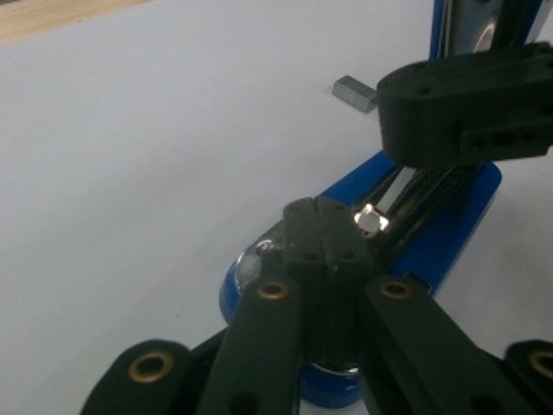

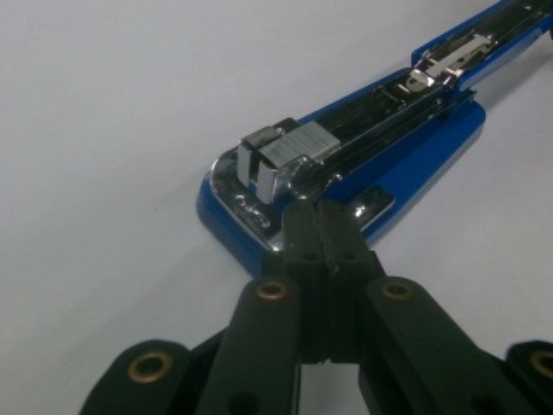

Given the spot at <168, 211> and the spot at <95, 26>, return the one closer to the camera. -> The spot at <168, 211>
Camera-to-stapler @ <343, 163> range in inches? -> 5 in
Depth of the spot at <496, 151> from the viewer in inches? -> 7 in
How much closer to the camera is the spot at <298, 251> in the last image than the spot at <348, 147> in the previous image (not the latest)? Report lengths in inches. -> 4 in
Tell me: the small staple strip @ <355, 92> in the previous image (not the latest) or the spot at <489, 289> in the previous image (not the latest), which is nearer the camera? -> The spot at <489, 289> in the previous image (not the latest)
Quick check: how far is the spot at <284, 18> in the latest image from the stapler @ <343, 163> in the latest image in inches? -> 6 in
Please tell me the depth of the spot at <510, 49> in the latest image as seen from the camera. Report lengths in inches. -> 7 in
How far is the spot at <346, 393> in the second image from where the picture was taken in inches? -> 4 in
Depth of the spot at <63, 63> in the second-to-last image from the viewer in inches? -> 8 in
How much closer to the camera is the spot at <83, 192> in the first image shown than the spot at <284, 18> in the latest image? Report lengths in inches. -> 3 in
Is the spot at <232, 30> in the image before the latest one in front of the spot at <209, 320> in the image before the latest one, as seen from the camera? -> No
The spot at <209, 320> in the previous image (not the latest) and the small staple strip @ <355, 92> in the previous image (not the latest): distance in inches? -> 6 in
